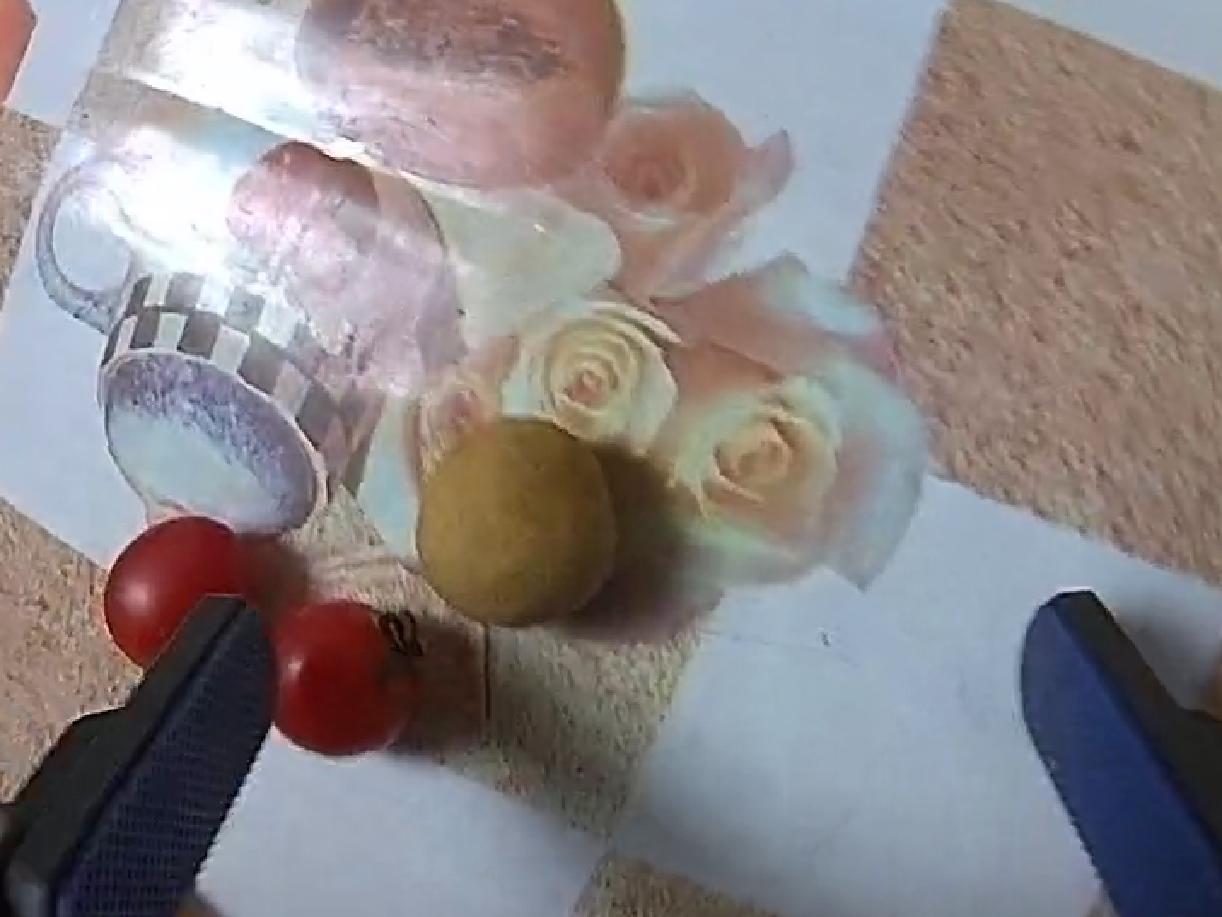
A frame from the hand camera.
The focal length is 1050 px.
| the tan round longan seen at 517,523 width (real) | 0.024 m. |
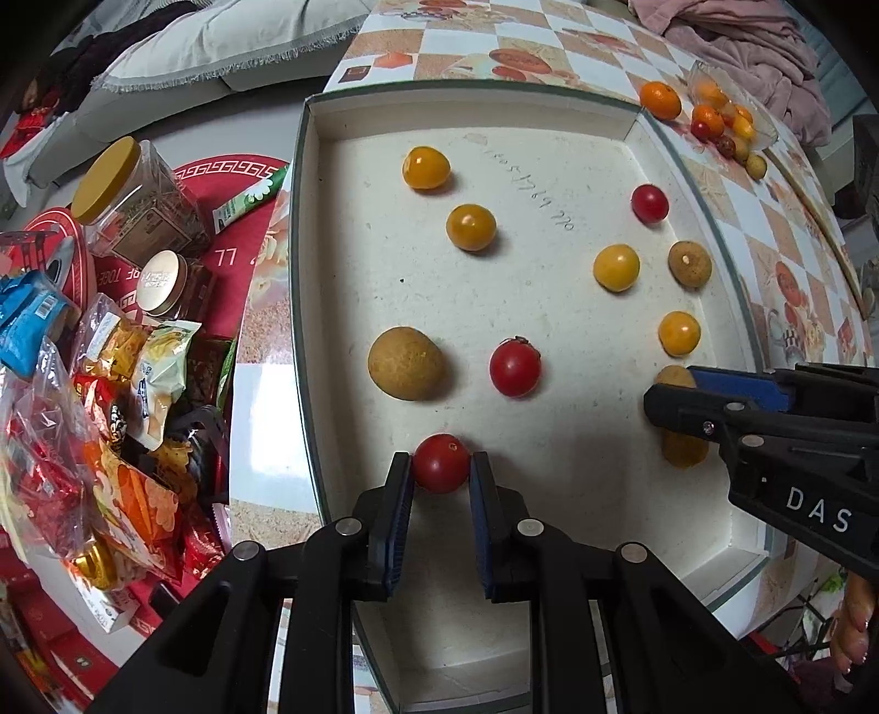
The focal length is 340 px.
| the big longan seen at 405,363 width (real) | 0.028 m. |
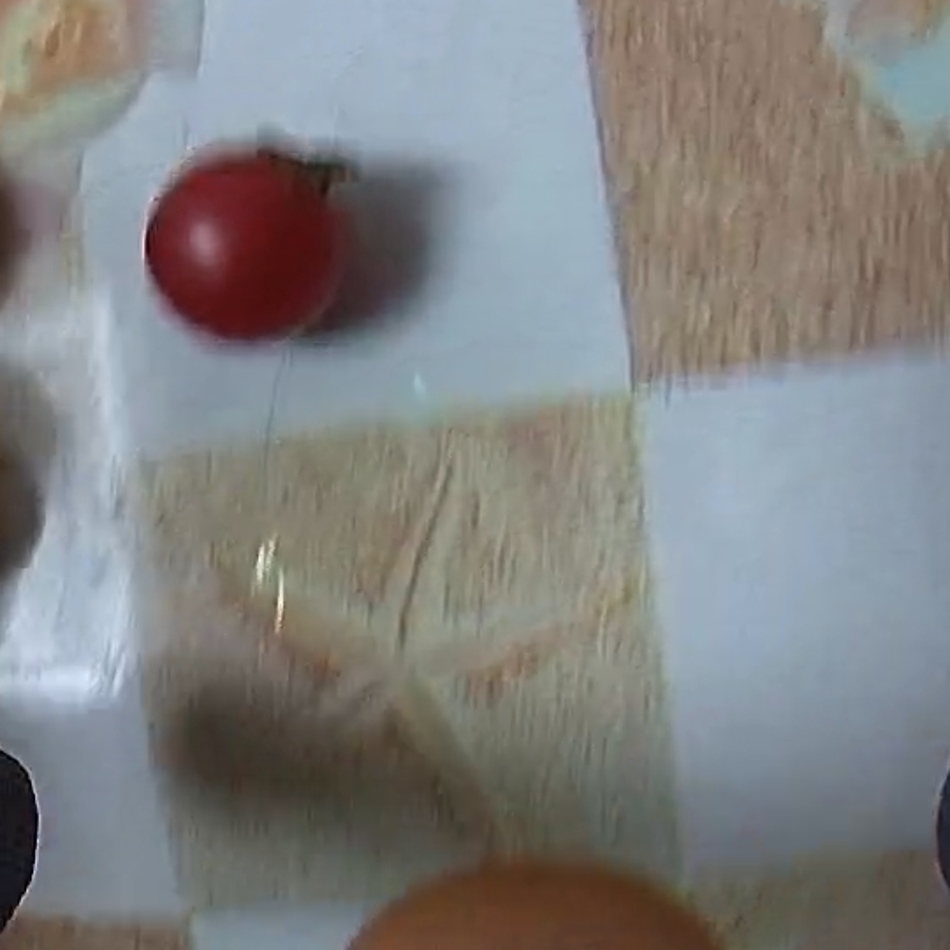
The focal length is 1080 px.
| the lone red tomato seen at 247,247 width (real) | 0.023 m. |
